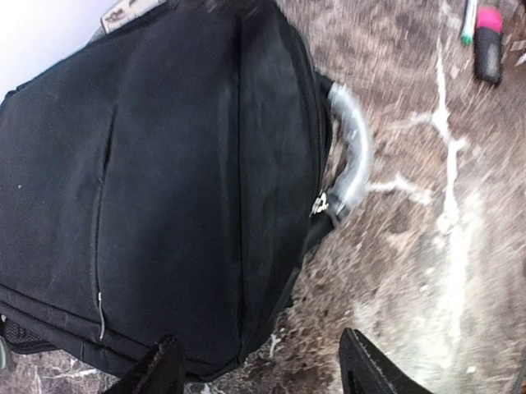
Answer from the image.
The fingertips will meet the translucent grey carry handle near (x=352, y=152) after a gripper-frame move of 2.7 inches to the right, 1.5 inches up and 5.2 inches forward.
